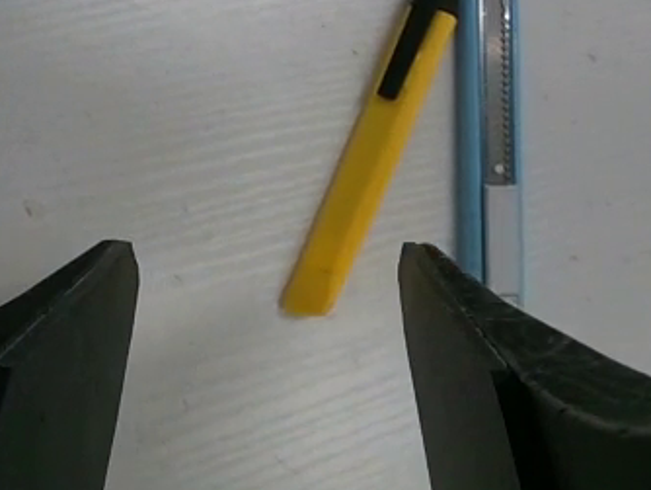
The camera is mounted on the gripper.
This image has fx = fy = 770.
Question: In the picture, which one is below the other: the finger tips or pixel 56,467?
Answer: Pixel 56,467.

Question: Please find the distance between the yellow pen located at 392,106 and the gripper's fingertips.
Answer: Roughly 7.6 centimeters.

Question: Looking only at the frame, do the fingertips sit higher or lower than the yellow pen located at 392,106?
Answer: Lower.

